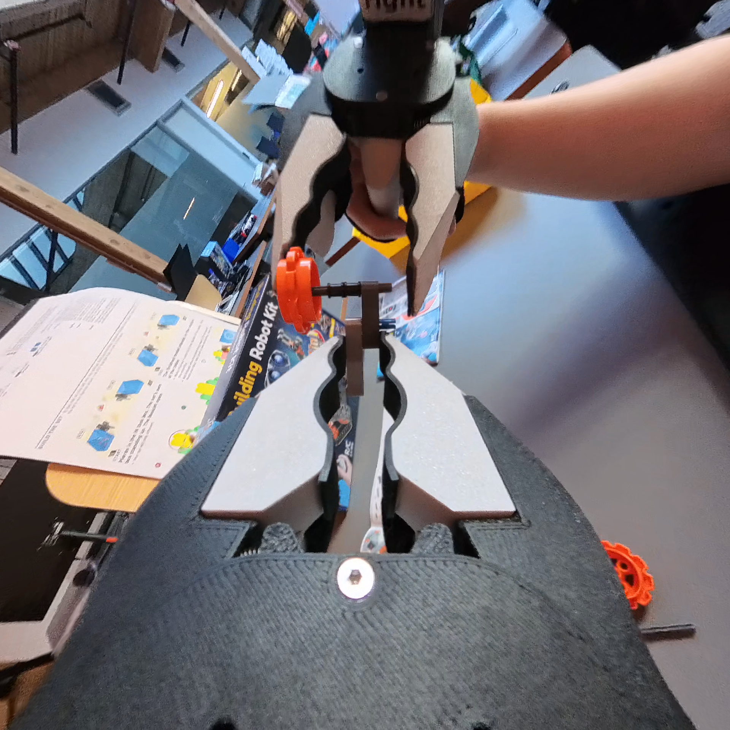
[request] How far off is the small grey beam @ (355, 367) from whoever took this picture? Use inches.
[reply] roughly 5.8 in
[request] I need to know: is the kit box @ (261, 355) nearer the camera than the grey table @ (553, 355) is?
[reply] no
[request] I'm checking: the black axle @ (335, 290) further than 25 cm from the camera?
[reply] no
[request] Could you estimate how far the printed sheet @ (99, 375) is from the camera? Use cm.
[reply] roughly 43.5 cm
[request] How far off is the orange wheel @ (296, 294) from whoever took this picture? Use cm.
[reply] roughly 13.3 cm
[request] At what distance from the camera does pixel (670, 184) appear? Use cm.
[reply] roughly 25.7 cm
